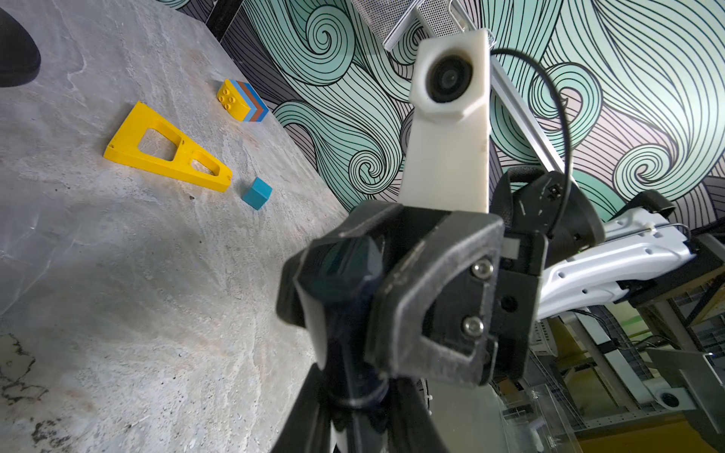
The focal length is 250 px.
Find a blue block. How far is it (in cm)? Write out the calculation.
Location: (258, 194)
Edge pixels: (250, 205), (266, 183)
Apparent size = √((266 - 250)² + (205 - 183)²) = 27 px
True size ≈ 4.0 cm
Depth = focal length · true size / apparent size = 250 · 4.0 / 27 = 37.0 cm
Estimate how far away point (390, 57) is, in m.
0.569
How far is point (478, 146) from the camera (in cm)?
13.2
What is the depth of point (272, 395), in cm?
26.9
